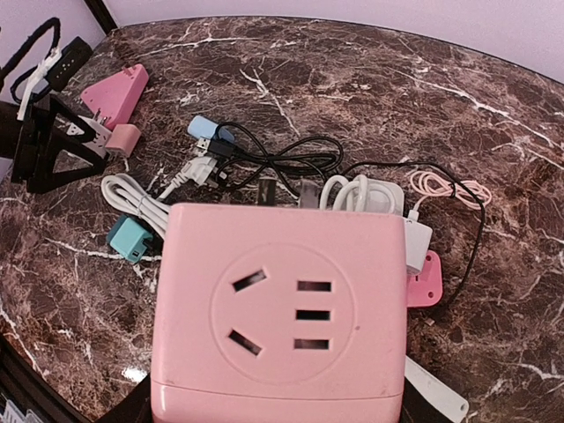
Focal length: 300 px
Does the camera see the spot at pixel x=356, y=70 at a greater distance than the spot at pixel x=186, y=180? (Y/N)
Y.
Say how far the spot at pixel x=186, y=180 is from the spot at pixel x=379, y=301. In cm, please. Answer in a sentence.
The spot at pixel x=186, y=180 and the spot at pixel x=379, y=301 are 30.7 centimeters apart.
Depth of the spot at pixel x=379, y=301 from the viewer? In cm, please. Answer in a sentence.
The distance from the camera to the spot at pixel x=379, y=301 is 6.3 centimeters.
